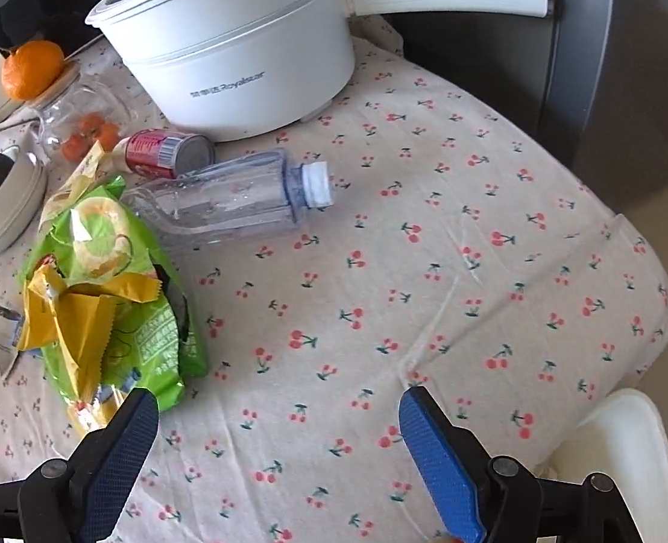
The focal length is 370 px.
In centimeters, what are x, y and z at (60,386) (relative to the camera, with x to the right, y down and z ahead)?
(-20.6, 8.6, 21.6)

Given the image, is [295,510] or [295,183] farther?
[295,183]

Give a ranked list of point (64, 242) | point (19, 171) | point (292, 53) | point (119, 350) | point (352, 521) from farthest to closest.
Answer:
point (19, 171) > point (292, 53) > point (64, 242) > point (119, 350) > point (352, 521)

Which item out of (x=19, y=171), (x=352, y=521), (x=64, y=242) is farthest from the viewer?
(x=19, y=171)

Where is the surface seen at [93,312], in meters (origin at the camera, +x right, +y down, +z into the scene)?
(-0.147, 0.024, 0.193)

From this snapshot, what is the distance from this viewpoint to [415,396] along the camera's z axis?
0.113 meters

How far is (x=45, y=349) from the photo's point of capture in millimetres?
227

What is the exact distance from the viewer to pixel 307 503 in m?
0.180

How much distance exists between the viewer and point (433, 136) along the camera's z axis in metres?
0.294

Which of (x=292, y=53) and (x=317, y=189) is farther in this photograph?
(x=292, y=53)

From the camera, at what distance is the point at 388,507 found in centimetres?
17.1

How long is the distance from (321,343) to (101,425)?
162mm

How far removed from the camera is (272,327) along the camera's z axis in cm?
23.9

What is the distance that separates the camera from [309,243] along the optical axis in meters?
0.267

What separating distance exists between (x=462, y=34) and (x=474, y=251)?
415mm

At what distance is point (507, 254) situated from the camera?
230 mm

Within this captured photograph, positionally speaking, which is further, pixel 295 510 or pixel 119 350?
pixel 119 350

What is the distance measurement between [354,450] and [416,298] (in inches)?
3.93

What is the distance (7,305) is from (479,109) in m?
0.545

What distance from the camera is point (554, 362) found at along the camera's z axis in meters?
0.191

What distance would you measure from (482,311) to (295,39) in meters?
0.241

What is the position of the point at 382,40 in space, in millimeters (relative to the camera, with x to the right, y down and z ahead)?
(84, -346, 479)

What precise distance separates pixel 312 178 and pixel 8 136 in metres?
0.539
